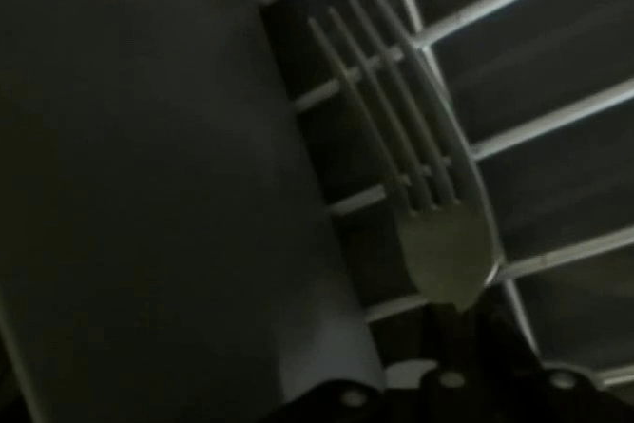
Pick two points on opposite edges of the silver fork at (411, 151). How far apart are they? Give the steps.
Actual span ≈ 2.3 cm
Opposite edges: (379, 165), (461, 132)
Span in the image = √((461 - 379)² + (165 - 132)²) = 88 px
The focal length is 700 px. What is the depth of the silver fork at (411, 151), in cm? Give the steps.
Depth = focal length · actual span / span in the image = 700 · 2.3 / 88 = 18.3 cm
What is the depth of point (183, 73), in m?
0.149
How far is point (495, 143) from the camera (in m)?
0.180
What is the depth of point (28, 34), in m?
0.112
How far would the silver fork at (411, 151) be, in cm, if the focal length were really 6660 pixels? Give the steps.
Depth = focal length · actual span / span in the image = 6660 · 2.3 / 88 = 174.1 cm
